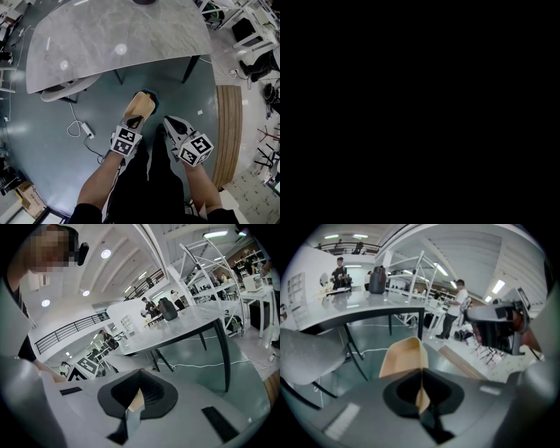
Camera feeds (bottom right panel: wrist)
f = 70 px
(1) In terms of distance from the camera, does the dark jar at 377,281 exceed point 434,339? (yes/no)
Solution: no
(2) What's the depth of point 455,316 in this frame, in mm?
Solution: Estimated at 1457 mm.
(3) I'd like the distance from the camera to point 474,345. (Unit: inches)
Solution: It's about 95.8 in away.
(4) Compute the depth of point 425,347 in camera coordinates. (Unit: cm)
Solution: I'd say 113.4 cm.
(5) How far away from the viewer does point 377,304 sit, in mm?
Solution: Estimated at 212 mm.
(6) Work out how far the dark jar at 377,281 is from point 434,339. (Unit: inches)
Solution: It's about 72.5 in.
